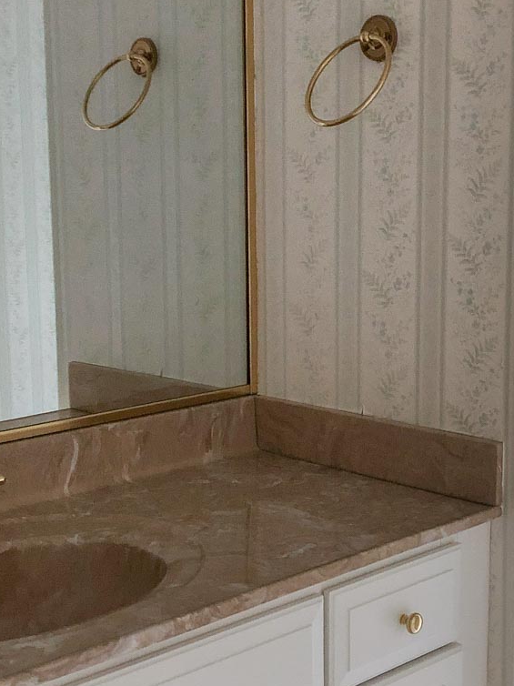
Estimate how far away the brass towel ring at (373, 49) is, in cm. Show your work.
Opposite edges: (396, 23), (306, 113)
Real size ≈ 19.8 cm
Size in the image = sqrt((396 - 306)^2 + (113 - 23)^2) = 127 px
Focal length ≈ 1300 px
Depth = focal length * real size / size in the image = 1300 * 19.8 / 127 = 202.7 cm
